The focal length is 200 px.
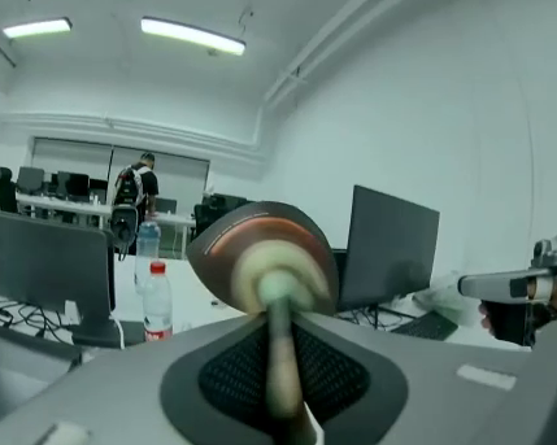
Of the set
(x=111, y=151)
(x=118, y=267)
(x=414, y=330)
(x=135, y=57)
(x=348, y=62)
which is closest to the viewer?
(x=414, y=330)

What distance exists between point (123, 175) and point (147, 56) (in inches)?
92.12

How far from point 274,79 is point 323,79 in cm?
110.8

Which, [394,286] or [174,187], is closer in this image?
[394,286]

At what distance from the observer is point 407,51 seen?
111.9 centimetres

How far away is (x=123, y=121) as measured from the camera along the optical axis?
2168 mm

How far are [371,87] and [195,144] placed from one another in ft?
9.12

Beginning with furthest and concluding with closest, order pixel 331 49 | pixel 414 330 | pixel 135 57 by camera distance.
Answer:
pixel 135 57 → pixel 331 49 → pixel 414 330

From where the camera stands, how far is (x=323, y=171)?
2063 mm

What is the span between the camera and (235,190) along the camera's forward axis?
3.49m

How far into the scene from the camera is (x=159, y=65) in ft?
7.92

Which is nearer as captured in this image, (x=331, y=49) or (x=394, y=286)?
(x=394, y=286)

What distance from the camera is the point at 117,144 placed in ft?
8.94

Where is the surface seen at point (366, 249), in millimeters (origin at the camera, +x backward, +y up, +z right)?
(-545, -81, 259)

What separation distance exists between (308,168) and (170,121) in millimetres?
2364

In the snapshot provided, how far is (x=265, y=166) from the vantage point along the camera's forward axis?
140.19 inches

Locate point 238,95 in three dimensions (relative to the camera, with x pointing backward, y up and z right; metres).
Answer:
(-3.050, 2.270, -0.712)

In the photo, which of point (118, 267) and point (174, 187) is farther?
point (174, 187)

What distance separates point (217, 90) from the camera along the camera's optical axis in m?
2.90

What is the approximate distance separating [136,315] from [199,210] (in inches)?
87.38

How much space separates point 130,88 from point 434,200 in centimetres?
416.7

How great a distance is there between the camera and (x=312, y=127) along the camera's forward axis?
235.2 centimetres

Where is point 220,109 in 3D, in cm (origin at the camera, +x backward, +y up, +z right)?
(-298.1, 194.5, -100.2)
